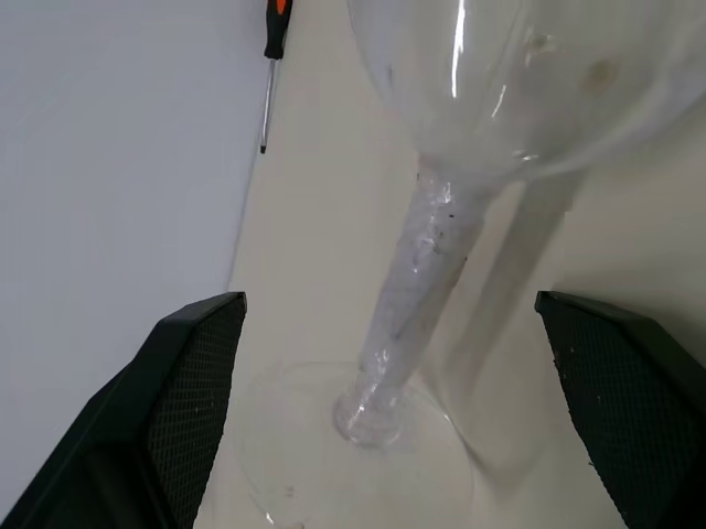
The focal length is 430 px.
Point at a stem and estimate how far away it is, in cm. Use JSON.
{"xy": [442, 228], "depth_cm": 9.6}
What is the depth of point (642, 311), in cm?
9.2
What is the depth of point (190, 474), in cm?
6.7
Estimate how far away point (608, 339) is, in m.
0.07
